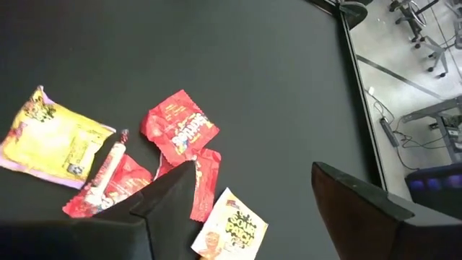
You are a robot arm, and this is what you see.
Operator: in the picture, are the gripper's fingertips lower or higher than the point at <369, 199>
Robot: Higher.
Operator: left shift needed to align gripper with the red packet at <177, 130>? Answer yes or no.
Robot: Yes.
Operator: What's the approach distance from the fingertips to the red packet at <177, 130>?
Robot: Approx. 6.2 in.
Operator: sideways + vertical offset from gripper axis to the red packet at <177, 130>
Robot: 3.0 in left and 1.5 in down.
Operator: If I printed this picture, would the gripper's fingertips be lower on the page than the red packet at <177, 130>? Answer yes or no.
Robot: Yes.
